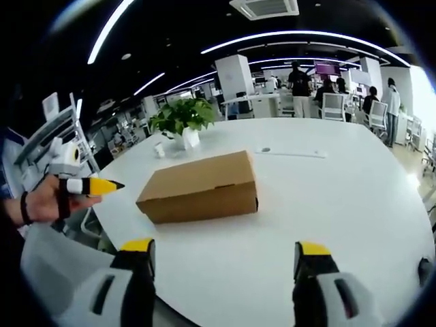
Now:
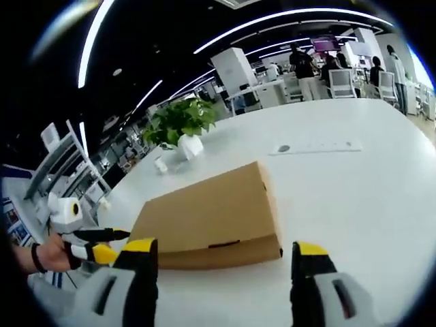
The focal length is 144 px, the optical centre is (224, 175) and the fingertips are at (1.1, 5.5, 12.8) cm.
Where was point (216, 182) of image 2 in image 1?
[213, 160]
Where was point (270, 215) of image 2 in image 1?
[252, 175]
